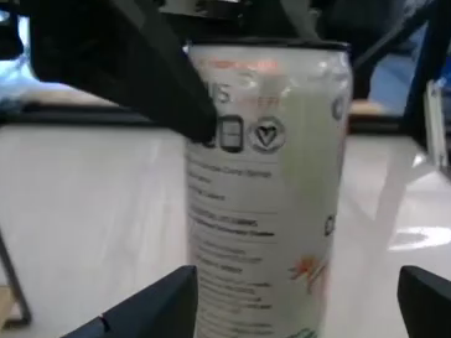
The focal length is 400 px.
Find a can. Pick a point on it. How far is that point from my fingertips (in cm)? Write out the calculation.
Where the fingertips would meet: at (299, 284), depth ≈ 11.0 cm
Can: at (260, 223), depth ≈ 13.6 cm
Forward = object depth - fingertip depth = 13.6 - 11.0 = 2.6 cm
Right of the fingertips ≈ -1.0 cm
Down from the fingertips ≈ -1.6 cm
Total distance = √(forward² + right² + down²) = √(2.6² + (-1.0)² + (-1.6)²) = 3.2 cm
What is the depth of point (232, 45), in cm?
12.5
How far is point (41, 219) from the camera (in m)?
0.480
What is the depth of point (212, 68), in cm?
12.6
